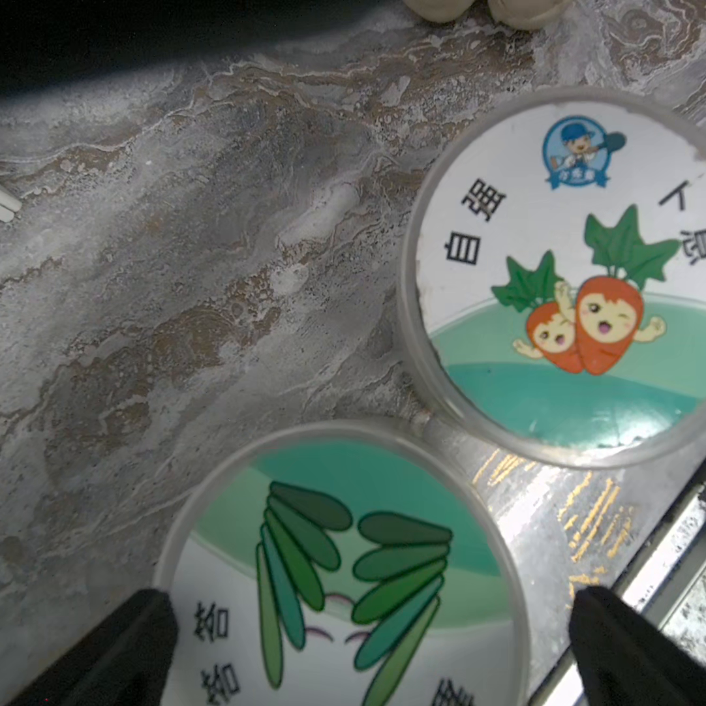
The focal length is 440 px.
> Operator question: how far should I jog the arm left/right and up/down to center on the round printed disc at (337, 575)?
0.7 cm to the left; 1.4 cm up
